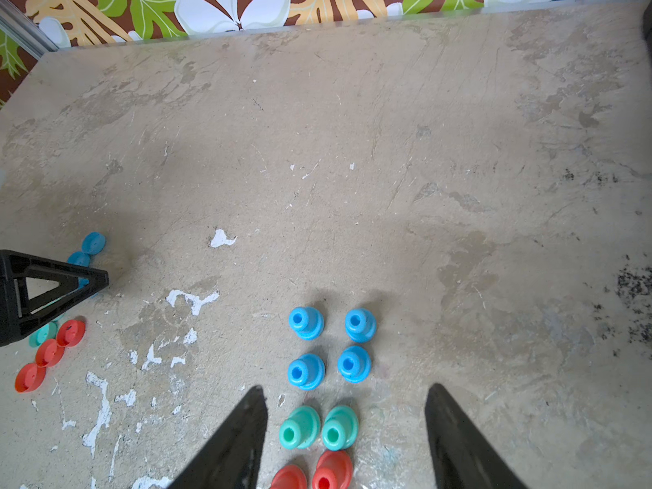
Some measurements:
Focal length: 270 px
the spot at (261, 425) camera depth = 9.1 cm.
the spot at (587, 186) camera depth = 23.1 cm.
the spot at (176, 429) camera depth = 25.3 cm.
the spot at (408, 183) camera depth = 27.8 cm.
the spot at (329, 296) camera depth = 25.8 cm.
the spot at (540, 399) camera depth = 19.0 cm.
